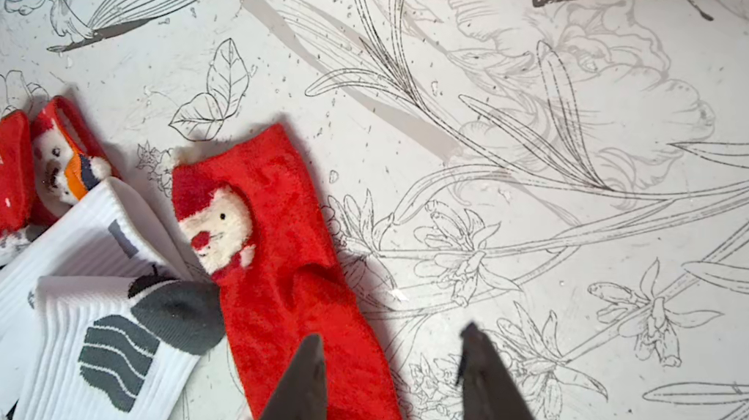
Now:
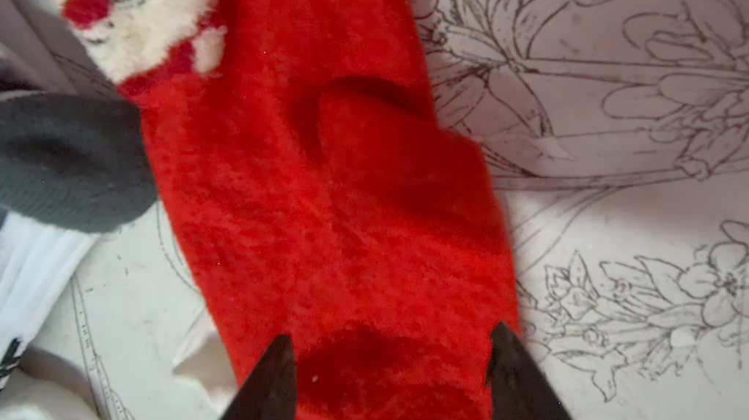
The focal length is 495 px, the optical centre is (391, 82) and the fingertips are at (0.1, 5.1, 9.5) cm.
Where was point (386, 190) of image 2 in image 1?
[323, 320]
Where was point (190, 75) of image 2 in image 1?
[239, 268]
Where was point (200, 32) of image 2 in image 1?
[243, 248]
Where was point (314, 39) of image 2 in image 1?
[288, 248]
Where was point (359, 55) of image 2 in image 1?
[307, 254]
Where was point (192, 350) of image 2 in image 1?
out of view
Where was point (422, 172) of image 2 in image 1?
[337, 309]
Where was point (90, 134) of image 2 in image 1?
[198, 299]
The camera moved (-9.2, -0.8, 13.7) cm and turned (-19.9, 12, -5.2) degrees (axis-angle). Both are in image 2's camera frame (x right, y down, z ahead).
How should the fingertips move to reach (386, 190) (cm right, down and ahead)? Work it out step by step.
Same point in image 1: (323, 320)
Lens distortion: small
Corrected for the turn = (323, 320) rotated by (19.9, -12, 5.2) degrees = (211, 128)
Parallax in x = 211 - 386 = -175 px
Pixels from centre = 211 - 391 = -180 px
Depth = (focal length × move right - pixels from centre × move ahead) / parallax = (495 × (-9.2) - (-180) × 13.7) / (-175) = (-4554 - (-2466)) / (-175) = -2088 / (-175) = 11.9 cm
Right of the camera ≈ -0.1 cm
Down from the camera ≈ 2.4 cm
Offset = (right, down, depth) - fingertips = (-0.1, 2.4, 11.9) - (0.1, 5.1, 9.5) = (-0.2, -2.7, 2.4) cm
Would closing now pinch that exact spot? no
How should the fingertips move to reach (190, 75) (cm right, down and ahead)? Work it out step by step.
Same point in image 1: (239, 268)
Lens distortion: small
Corrected for the turn = (239, 268) rotated by (19.9, -12, 5.2) degrees = (120, 76)
Parallax in x = 120 - 190 = -70 px
Pixels from centre = 120 - 391 = -271 px
Depth = (focal length × move right - pixels from centre × move ahead) / parallax = (495 × (-9.2) - (-271) × 13.7) / (-70) = (-4554 - (-3712.7)) / (-70) = -841.3 / (-70) = 12.0 cm
Right of the camera = (x - centre x) × depth / focal length = (190 - 391) × 12.0 / 495 = -4.9 cm
Down from the camera = (y - centre y) × depth / focal length = (75 - 82) × 12.0 / 495 = -0.2 cm
Offset = (right, down, depth) - fingertips = (-4.9, -0.2, 12.0) - (0.1, 5.1, 9.5) = (-5.0, -5.3, 2.5) cm
Would closing now pinch that exact spot? no
